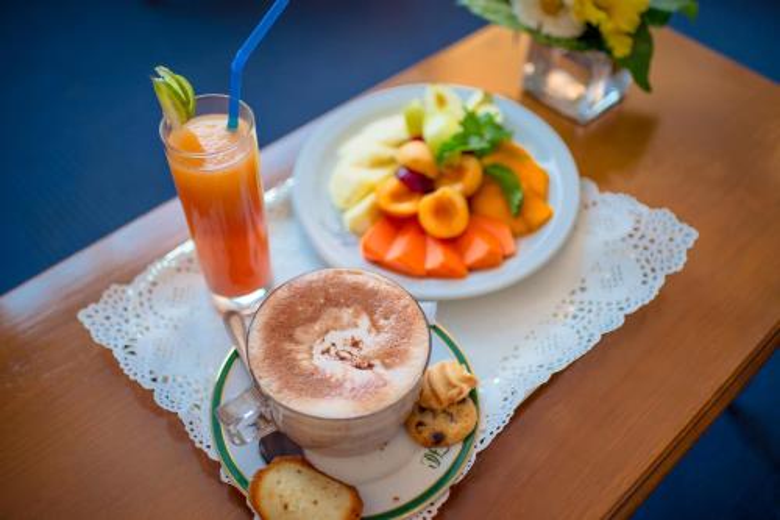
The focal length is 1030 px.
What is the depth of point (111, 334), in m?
0.67
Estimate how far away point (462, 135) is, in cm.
73.3
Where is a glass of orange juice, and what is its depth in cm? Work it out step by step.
Pixel: (222, 200)
Opposite edges: (202, 96), (245, 311)
Size in pixels = √((245 − 202)² + (311 − 96)²) = 219 px
True size ≈ 13.7 cm
Distance = focal length × true size ÷ size in pixels = 1030 × 13.7 ÷ 219 = 64.4 cm
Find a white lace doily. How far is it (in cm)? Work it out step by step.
Pixel: (485, 325)
Opposite edges: (102, 344), (682, 264)
Size in pixels = √((682 − 102)² + (344 − 264)²) = 585 px
True size ≈ 38.8 cm
Distance = focal length × true size ÷ size in pixels = 1030 × 38.8 ÷ 585 = 68.3 cm
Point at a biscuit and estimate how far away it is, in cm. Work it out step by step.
Pixel: (301, 492)
Opposite edges: (250, 484), (362, 505)
Size in pixels = √((362 − 250)² + (505 − 484)²) = 114 px
True size ≈ 6.3 cm
Distance = focal length × true size ÷ size in pixels = 1030 × 6.3 ÷ 114 = 56.9 cm
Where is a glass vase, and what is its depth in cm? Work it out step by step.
Pixel: (574, 81)
Opposite edges: (523, 67), (624, 94)
Size in pixels = √((624 − 523)² + (94 − 67)²) = 105 px
True size ≈ 8.3 cm
Distance = focal length × true size ÷ size in pixels = 1030 × 8.3 ÷ 105 = 81.4 cm
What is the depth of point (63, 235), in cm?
110.7
